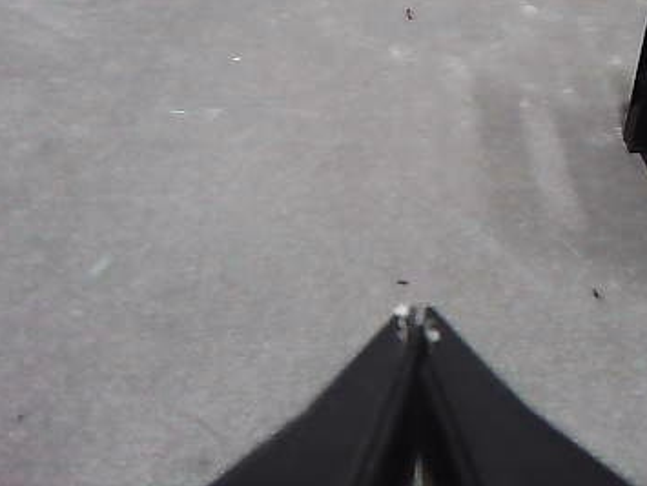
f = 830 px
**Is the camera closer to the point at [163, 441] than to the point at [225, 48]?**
Yes

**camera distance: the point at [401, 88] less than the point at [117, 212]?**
No

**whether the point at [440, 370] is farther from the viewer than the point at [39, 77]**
No

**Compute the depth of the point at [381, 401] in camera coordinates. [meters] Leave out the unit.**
0.099

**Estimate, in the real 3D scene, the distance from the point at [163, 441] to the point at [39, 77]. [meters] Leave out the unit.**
0.255

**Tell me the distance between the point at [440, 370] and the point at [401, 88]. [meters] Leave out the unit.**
0.338

